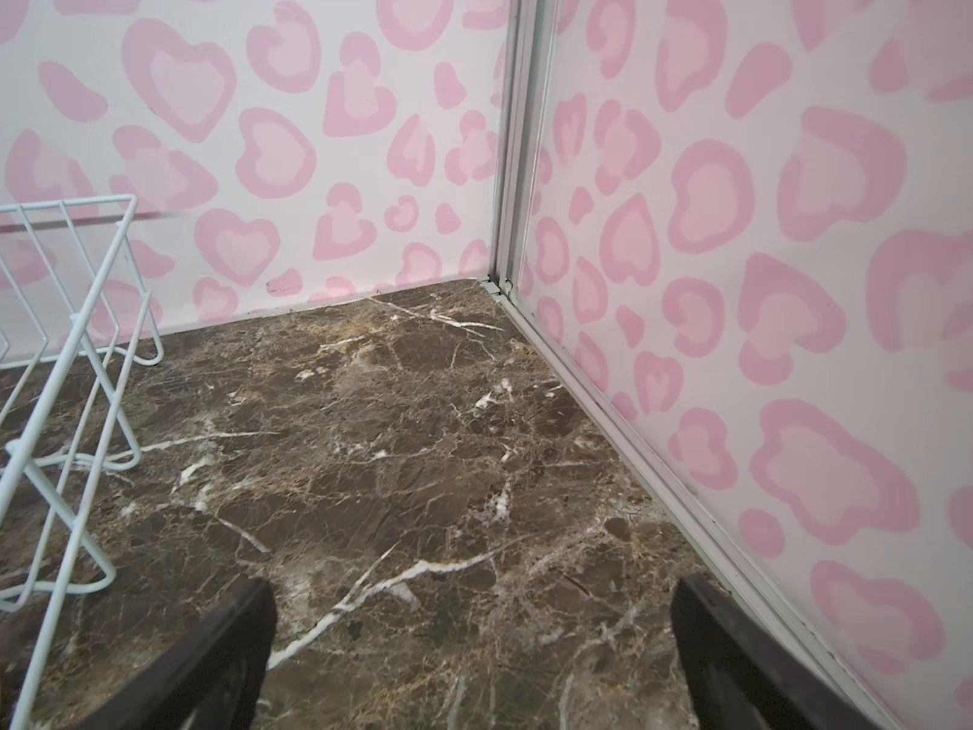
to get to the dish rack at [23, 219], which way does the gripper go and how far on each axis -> 35.6 centimeters to the left, 4.2 centimeters up and 27.0 centimeters forward.
